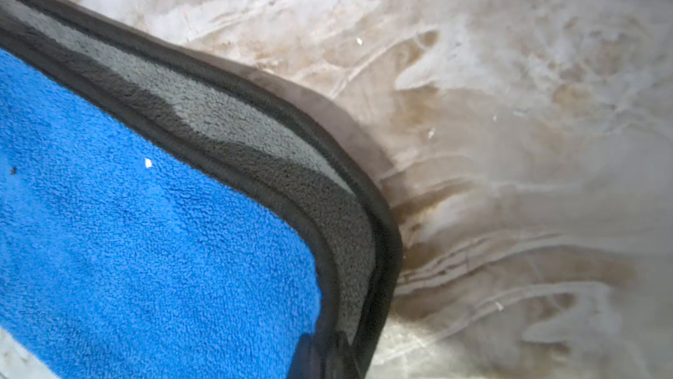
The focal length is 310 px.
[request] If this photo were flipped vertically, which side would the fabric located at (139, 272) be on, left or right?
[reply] Left.
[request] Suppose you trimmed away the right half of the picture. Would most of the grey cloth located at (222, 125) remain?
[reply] Yes.
